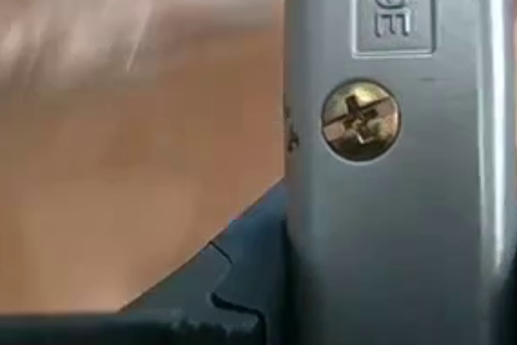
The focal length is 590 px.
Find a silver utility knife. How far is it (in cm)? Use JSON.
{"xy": [399, 80], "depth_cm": 7.3}
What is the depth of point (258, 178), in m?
0.29
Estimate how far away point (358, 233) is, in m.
0.07
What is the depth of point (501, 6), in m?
0.08
